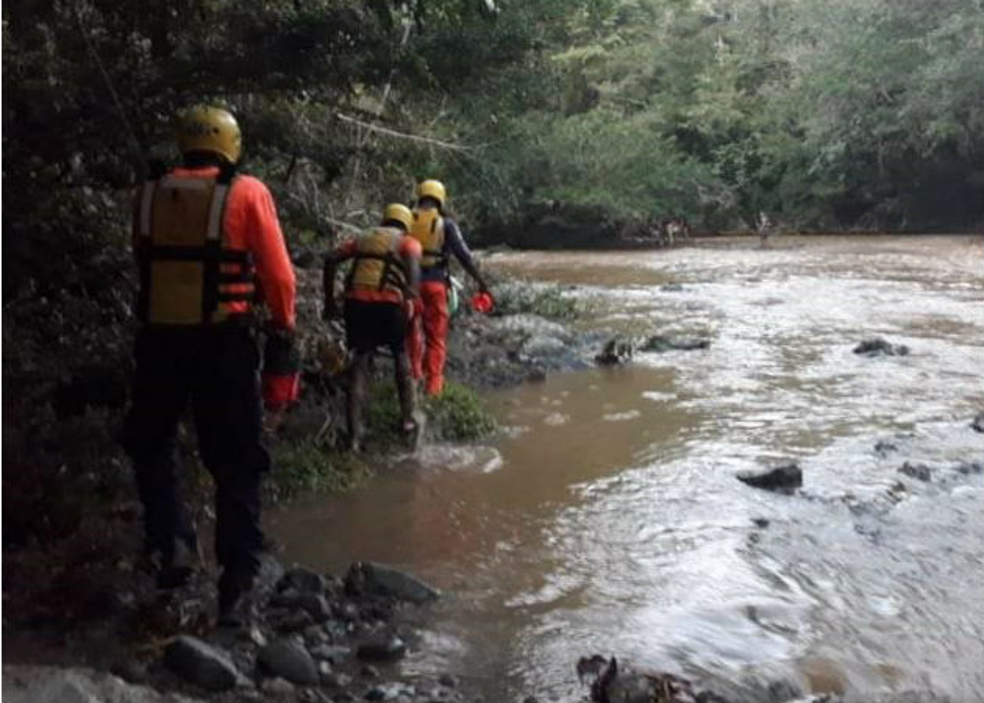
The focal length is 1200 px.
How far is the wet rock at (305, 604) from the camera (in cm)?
526.6
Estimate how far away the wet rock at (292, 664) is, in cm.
457.0
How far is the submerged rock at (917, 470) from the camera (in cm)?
846.1
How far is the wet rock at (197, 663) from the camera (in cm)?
438.3
